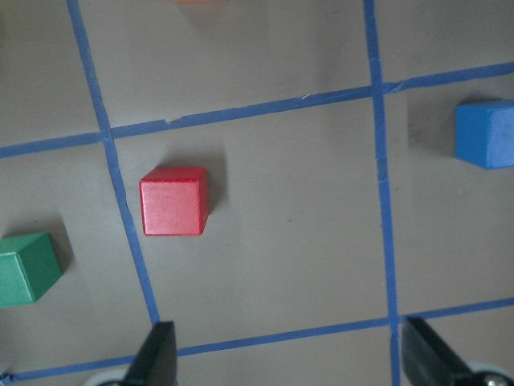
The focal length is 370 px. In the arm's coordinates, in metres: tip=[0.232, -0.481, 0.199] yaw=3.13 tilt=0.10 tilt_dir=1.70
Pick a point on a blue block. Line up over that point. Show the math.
Blue block: pixel (484, 137)
Going straight down, the gripper lands at: (268, 208)
Gap right in the picture: about 0.173 m
Gap up in the picture: about 0.068 m
Picture right, in the arm's axes = (cos(yaw), sin(yaw)) = (cos(3.13), sin(3.13)) = (-1.000, 0.012)
Picture up, in the arm's axes = (-sin(yaw), cos(yaw)) = (-0.012, -1.000)
Move = gap right * picture right + gap up * picture up = 0.173 * (-1.000, 0.012) + 0.068 * (-0.012, -1.000) = (-0.174, -0.066) m
Goal = tip + move = (0.232, -0.481) + (-0.174, -0.066) = (0.058, -0.547) m
Distance to move = sqrt((-0.174)^2 + (-0.066)^2) = 0.186 m
Lined up before moving (within 0.02 m)? 0.186 >= 0.02, so no
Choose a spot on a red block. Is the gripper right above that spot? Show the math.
Red block: pixel (173, 195)
Going straight down, the gripper lands at: (268, 208)
Gap right in the picture: about -0.077 m
Gap up in the picture: about 0.027 m
Picture right, in the arm's axes = (cos(yaw), sin(yaw)) = (cos(3.13), sin(3.13)) = (-1.000, 0.012)
Picture up, in the arm's axes = (-sin(yaw), cos(yaw)) = (-0.012, -1.000)
Move = gap right * picture right + gap up * picture up = -0.077 * (-1.000, 0.012) + 0.027 * (-0.012, -1.000) = (0.077, -0.028) m
Goal = tip + move = (0.232, -0.481) + (0.077, -0.028) = (0.309, -0.509) m
Distance to move = sqrt(0.077^2 + (-0.028)^2) = 0.082 m
Lined up (within 0.02 m)? 0.082 >= 0.02, so no
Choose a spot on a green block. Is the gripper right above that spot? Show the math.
Green block: pixel (29, 267)
Going straight down, the gripper lands at: (268, 208)
Gap right in the picture: about -0.213 m
Gap up in the picture: about -0.037 m
Picture right, in the arm's axes = (cos(yaw), sin(yaw)) = (cos(3.13), sin(3.13)) = (-1.000, 0.012)
Picture up, in the arm's axes = (-sin(yaw), cos(yaw)) = (-0.012, -1.000)
Move = gap right * picture right + gap up * picture up = -0.213 * (-1.000, 0.012) + (-0.037) * (-0.012, -1.000) = (0.213, 0.034) m
Goal = tip + move = (0.232, -0.481) + (0.213, 0.034) = (0.445, -0.447) m
Distance to move = sqrt(0.213^2 + 0.034^2) = 0.216 m
Lined up (within 0.02 m)? 0.216 >= 0.02, so no
